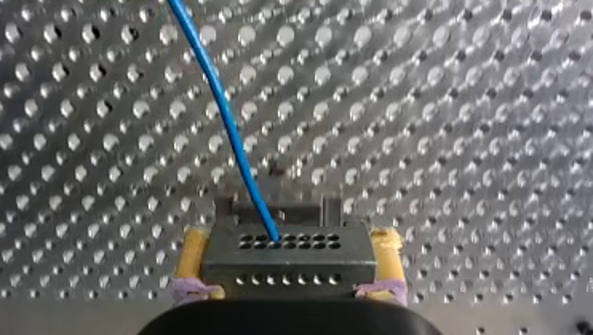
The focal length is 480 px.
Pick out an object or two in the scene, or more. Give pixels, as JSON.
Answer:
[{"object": "blue cable", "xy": [227, 120]}, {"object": "grey connector", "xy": [288, 251]}, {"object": "small grey fitting", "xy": [277, 209]}]

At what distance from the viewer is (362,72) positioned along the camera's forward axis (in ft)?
0.838

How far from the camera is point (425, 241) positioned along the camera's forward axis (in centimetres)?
30.5

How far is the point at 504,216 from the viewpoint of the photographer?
0.298 meters

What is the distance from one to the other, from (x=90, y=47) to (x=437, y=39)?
0.586 ft

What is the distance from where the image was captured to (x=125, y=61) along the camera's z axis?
0.252 metres

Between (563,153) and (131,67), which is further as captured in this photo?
(563,153)

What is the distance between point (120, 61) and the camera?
0.828 feet

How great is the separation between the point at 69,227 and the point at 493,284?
276mm

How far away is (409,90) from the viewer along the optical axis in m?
0.262

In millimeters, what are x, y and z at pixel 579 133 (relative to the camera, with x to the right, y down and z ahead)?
(158, -19, 274)

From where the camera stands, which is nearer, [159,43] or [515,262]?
[159,43]

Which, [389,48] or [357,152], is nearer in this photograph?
[389,48]

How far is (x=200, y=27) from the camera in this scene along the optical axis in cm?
24.5

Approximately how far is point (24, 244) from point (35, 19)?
0.145 meters

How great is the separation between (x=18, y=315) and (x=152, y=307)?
96 millimetres

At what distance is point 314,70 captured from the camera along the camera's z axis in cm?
25.5

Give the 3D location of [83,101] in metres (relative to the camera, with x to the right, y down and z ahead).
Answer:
(-0.116, -0.036, 0.262)
